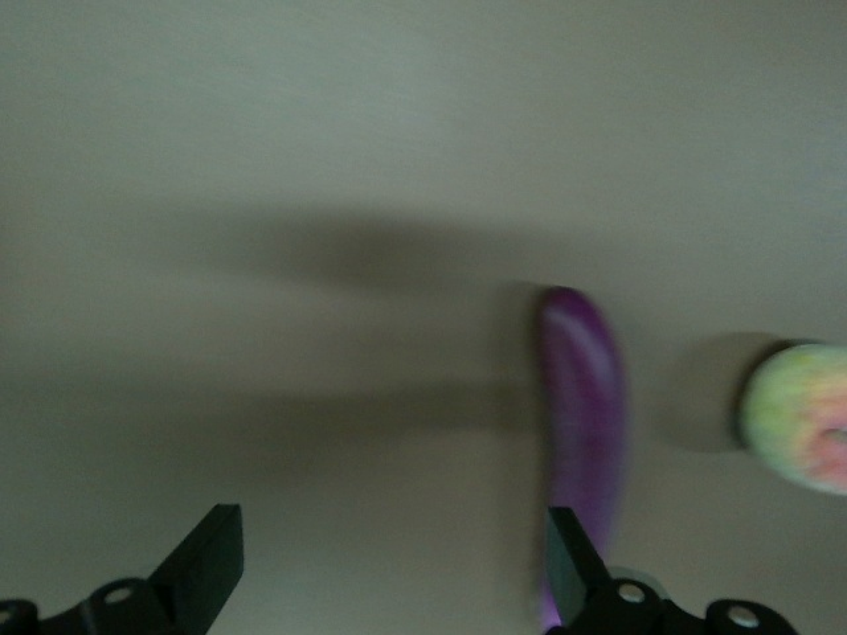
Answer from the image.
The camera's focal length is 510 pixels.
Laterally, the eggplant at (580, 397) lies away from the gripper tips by 8.7 centimeters right.
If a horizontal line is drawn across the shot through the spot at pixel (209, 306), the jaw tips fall below it.
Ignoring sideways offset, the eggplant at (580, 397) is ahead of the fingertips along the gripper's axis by 9.6 centimeters.
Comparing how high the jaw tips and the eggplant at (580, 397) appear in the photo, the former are lower.
